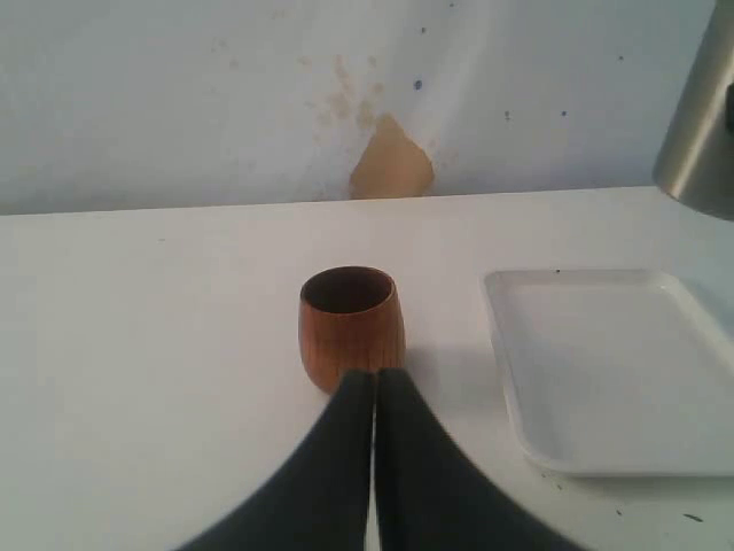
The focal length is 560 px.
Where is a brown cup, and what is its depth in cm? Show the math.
Position in the image: (352, 324)
Edges: (299, 338), (401, 316)
Apparent size = sqrt((401 - 299)**2 + (338 - 316)**2) = 104 px
Physical size ~ 7.2 cm
Distance = focal length * physical size / apparent size = 560 * 7.2 / 104 = 38.8 cm
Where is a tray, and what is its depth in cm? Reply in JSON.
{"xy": [609, 369], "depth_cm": 42.2}
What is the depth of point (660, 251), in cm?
58.3
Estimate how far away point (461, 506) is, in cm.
6.8
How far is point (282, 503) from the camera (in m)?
0.069
